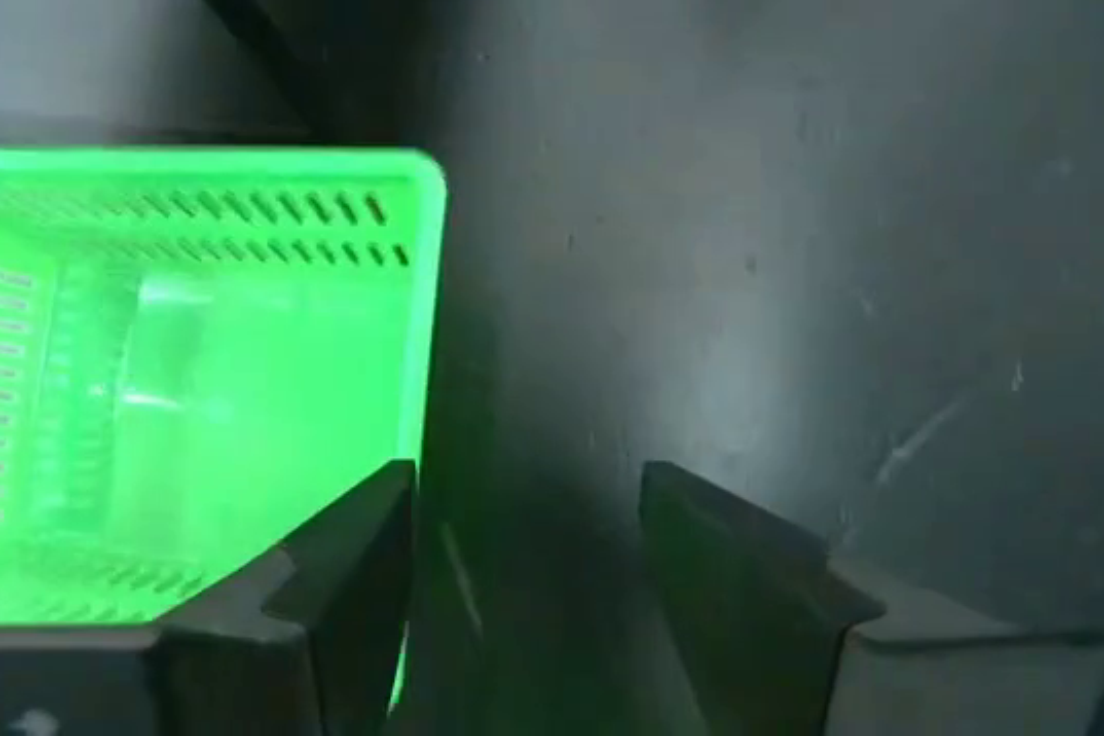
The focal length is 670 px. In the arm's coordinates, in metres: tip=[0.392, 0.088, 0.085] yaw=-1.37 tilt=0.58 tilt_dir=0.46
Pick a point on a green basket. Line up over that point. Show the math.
Green basket: at (118, 387)
Going straight down, the gripper lands at: (556, 498)
Gap right in the image ≈ -0.138 m
Gap up in the image ≈ 0.036 m
Image right, in the arm's axes = (cos(yaw), sin(yaw)) = (cos(-1.37), sin(-1.37)) = (0.199, -0.980)
Image up, in the arm's axes = (-sin(yaw), cos(yaw)) = (0.980, 0.199)
Move = gap right × image right + gap up × image up = -0.138 × (0.199, -0.980) + 0.036 × (0.980, 0.199) = (0.008, 0.142) m
Goal = tip + move = (0.392, 0.088) + (0.008, 0.142) = (0.400, 0.230) m
Distance to move = √(0.008² + 0.142²) = 0.142 m
Lined up to begin with (within 0.02 m)? 0.142 ≥ 0.02, so no
